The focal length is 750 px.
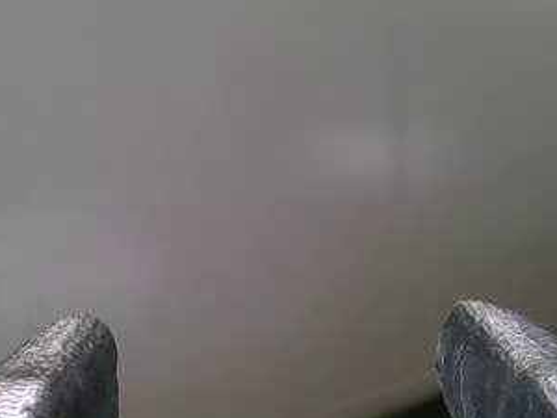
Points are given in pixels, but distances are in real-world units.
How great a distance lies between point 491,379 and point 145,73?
0.223 meters

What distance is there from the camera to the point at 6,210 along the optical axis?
0.271 meters

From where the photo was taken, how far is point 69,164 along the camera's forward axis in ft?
0.914

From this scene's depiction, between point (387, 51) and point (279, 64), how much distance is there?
0.178ft

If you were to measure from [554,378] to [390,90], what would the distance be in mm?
281

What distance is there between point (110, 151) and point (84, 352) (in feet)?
0.687

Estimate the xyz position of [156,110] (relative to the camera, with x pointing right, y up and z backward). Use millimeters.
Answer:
(-47, 37, -291)

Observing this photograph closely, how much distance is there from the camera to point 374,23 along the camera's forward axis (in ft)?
1.091

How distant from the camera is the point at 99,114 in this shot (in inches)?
10.99

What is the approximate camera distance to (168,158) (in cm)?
30.0

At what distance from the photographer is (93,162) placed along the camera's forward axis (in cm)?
28.3

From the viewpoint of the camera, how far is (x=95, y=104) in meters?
0.278

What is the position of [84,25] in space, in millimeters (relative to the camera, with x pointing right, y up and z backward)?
(-69, 65, -268)

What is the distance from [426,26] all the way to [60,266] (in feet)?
0.626

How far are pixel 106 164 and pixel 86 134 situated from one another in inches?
0.56

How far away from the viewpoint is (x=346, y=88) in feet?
1.098

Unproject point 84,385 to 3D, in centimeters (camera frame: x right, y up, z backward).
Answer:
(-2.1, -1.9, -7.9)

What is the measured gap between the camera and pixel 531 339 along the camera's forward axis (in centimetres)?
8.6
